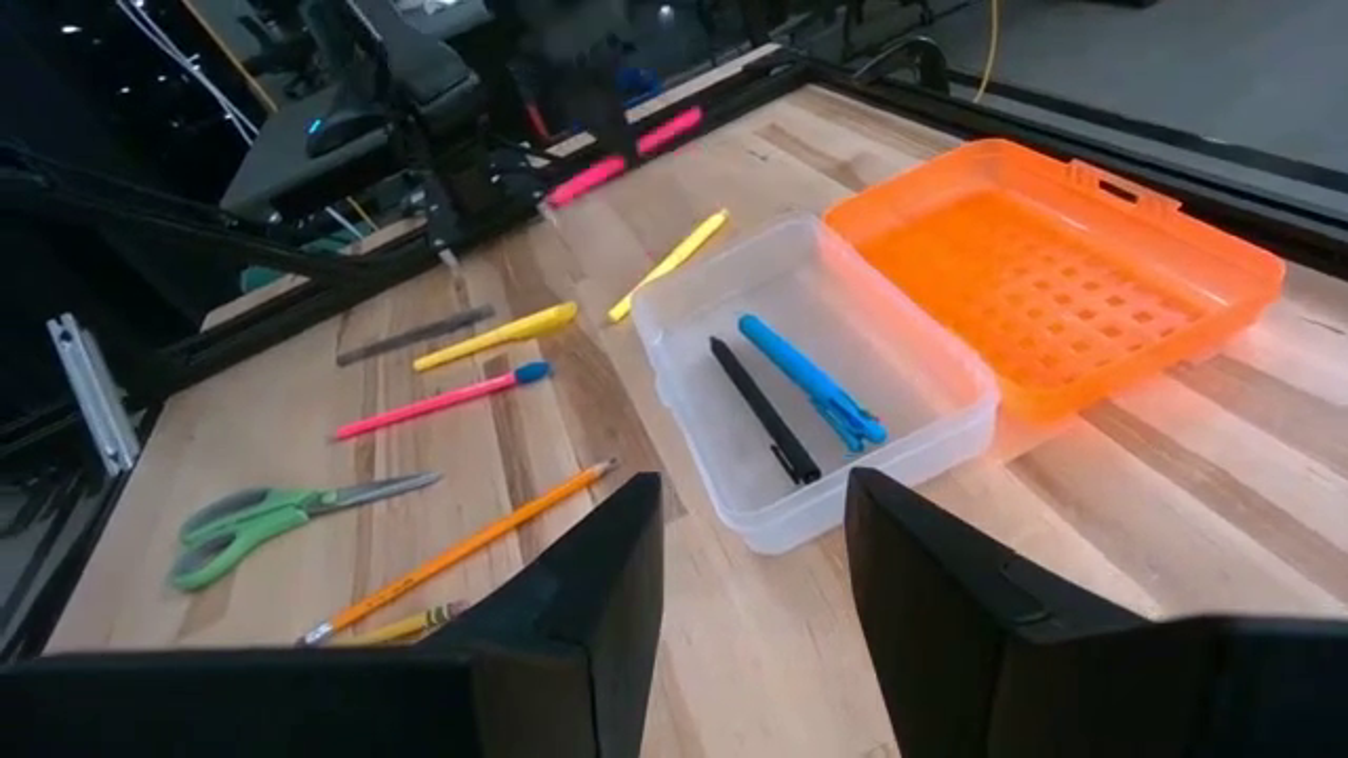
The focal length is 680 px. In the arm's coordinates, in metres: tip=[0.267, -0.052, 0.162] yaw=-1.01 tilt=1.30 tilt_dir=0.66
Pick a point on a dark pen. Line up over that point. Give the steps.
Dark pen: at (763, 417)
Going straight down, the gripper lands: below the picture
Gap right in the picture ≈ -0.025 m
Gap up in the picture ≈ 0.197 m
Picture right, in the arm's axes = (cos(yaw), sin(yaw)) = (cos(-1.01), sin(-1.01)) = (0.532, -0.847)
Picture up, in the arm's axes = (-sin(yaw), cos(yaw)) = (0.847, 0.532)
Move = gap right × picture right + gap up × picture up = -0.025 × (0.532, -0.847) + 0.197 × (0.847, 0.532) = (0.154, 0.126) m
New position = tip + move = (0.267, -0.052) + (0.154, 0.126) = (0.421, 0.074) m
Distance to move = √(0.154² + 0.126²) = 0.199 m
Lined up before moving (within 0.02 m)? 0.199 ≥ 0.02, so no
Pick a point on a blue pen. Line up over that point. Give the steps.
Blue pen: at (811, 384)
Going straight down, the gripper lands: below the picture
Gap right in the picture ≈ 0.004 m
Gap up in the picture ≈ 0.203 m
Picture right, in the arm's axes = (cos(yaw), sin(yaw)) = (cos(-1.01), sin(-1.01)) = (0.532, -0.847)
Picture up, in the arm's axes = (-sin(yaw), cos(yaw)) = (0.847, 0.532)
Move = gap right × picture right + gap up × picture up = 0.004 × (0.532, -0.847) + 0.203 × (0.847, 0.532) = (0.174, 0.105) m
New position = tip + move = (0.267, -0.052) + (0.174, 0.105) = (0.441, 0.053) m
Distance to move = √(0.174² + 0.105²) = 0.203 m
Lined up before moving (within 0.02 m)? 0.203 ≥ 0.02, so no
